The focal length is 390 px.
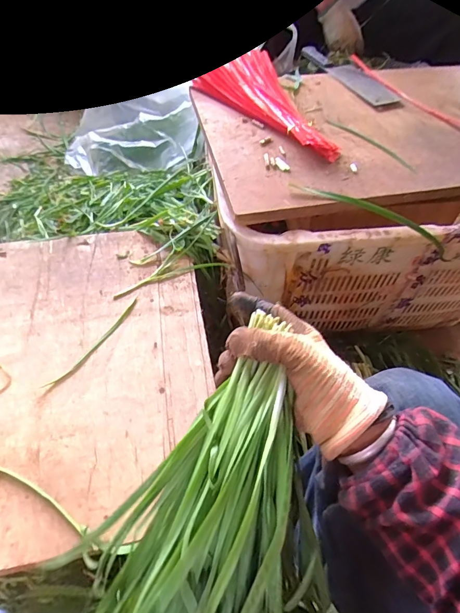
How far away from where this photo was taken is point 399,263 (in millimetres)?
635

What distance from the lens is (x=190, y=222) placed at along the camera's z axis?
0.66m

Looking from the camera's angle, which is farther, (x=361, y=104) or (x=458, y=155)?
(x=361, y=104)

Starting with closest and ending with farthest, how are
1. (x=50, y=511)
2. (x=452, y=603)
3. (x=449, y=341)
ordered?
1. (x=452, y=603)
2. (x=50, y=511)
3. (x=449, y=341)

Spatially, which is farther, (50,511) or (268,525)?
(50,511)

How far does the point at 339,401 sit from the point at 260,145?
470 mm

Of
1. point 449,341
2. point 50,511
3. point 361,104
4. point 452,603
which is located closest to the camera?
point 452,603

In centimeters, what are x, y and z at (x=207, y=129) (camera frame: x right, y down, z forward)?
(-3.7, -29.8, 66.3)

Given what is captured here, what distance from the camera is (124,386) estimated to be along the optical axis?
0.51m

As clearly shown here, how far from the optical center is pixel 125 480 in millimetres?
447

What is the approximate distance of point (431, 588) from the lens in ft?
0.93

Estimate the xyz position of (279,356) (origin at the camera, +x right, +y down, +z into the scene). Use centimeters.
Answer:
(4.0, 4.0, 31.7)

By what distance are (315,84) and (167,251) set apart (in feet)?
1.47

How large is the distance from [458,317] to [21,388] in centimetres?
79.9

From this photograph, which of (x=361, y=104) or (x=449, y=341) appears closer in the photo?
(x=361, y=104)

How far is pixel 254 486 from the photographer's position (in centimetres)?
29.8

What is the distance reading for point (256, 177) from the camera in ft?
1.95

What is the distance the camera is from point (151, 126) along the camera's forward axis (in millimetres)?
1001

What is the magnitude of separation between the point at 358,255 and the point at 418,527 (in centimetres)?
41.8

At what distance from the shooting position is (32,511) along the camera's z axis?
1.378ft

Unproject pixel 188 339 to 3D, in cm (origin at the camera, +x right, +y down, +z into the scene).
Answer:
(-5.9, 4.7, 56.0)

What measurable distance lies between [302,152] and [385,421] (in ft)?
1.50

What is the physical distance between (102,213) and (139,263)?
0.23m
